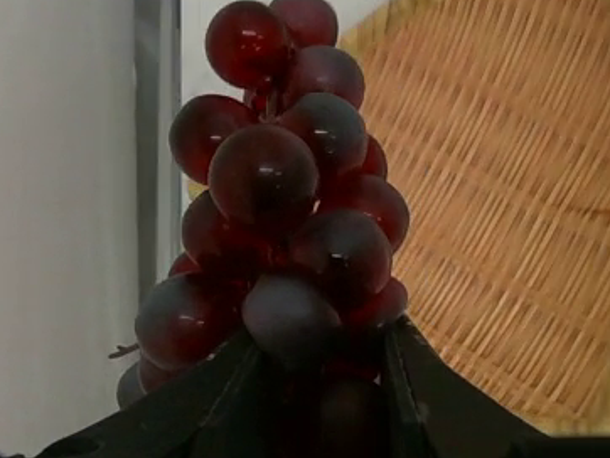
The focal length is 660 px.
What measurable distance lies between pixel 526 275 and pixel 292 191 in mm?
198

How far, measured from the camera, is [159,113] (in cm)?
42.4

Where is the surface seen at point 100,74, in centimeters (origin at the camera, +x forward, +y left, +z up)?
(43.9, 13.2, 10.0)

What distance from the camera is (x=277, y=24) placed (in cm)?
15.4

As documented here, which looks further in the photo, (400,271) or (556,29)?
(400,271)

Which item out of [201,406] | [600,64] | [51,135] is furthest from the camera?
[51,135]

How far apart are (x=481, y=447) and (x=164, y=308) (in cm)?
7.4

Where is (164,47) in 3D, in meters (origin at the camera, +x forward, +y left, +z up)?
(0.420, 0.087, 0.113)

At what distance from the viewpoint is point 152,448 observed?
7.4 cm

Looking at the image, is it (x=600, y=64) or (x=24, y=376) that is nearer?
(x=600, y=64)

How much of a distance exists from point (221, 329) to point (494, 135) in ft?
0.724

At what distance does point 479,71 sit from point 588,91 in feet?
0.176

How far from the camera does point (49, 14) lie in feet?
1.326

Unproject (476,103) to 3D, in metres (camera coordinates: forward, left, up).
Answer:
(0.314, -0.083, 0.060)

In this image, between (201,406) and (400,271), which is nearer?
(201,406)

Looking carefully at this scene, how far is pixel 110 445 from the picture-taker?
0.075 m

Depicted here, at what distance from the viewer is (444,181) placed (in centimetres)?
32.0

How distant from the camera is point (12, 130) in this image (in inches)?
14.48

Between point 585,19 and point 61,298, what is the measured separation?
0.311 meters

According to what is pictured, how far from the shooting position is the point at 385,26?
12.51 inches

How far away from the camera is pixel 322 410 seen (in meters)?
0.115

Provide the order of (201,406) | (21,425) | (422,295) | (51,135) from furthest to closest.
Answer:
1. (51,135)
2. (21,425)
3. (422,295)
4. (201,406)

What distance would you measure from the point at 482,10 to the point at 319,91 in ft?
0.604
